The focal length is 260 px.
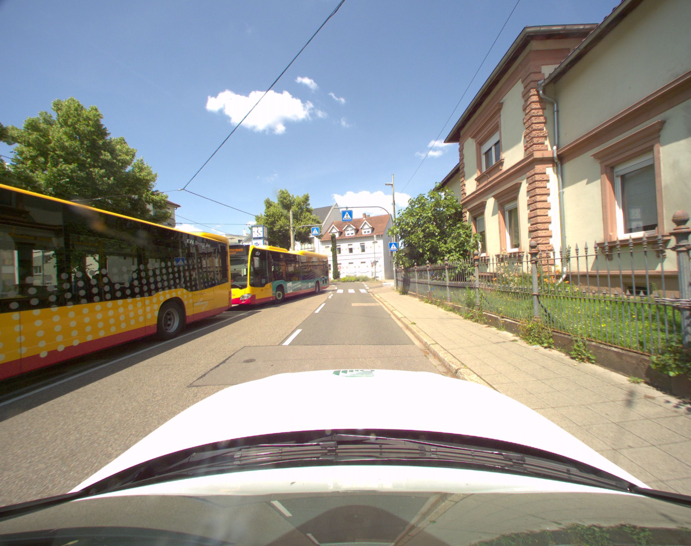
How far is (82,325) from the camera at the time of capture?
14.1 ft

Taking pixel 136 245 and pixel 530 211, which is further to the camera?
pixel 530 211

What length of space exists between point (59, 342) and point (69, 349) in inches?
8.5

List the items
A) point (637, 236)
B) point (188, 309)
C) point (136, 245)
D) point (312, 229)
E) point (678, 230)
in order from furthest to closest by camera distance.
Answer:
point (312, 229) → point (136, 245) → point (188, 309) → point (637, 236) → point (678, 230)

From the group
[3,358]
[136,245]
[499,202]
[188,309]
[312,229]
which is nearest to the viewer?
[3,358]

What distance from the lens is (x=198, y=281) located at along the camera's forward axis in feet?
26.1

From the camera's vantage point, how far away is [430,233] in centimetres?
1320

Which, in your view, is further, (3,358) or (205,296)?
(205,296)

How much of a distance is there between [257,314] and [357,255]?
40928 millimetres

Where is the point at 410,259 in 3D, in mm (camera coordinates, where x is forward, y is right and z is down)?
(13937, 3266, -662)

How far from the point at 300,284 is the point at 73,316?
12.3 m

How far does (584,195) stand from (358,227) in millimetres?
45744

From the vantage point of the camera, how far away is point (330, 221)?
189ft

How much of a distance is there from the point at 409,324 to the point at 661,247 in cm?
490

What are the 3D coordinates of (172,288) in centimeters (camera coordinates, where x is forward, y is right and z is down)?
(655, -451, 43)

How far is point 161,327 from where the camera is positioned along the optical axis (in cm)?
608

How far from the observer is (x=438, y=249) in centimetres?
1300

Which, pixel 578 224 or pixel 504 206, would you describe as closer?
pixel 578 224

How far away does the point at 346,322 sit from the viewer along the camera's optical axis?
7812 millimetres

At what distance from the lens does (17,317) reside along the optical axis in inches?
136

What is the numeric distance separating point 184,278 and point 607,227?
40.6 feet

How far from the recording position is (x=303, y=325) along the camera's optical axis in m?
7.48

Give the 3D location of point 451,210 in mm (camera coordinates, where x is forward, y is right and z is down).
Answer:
(13324, 5202, -3083)
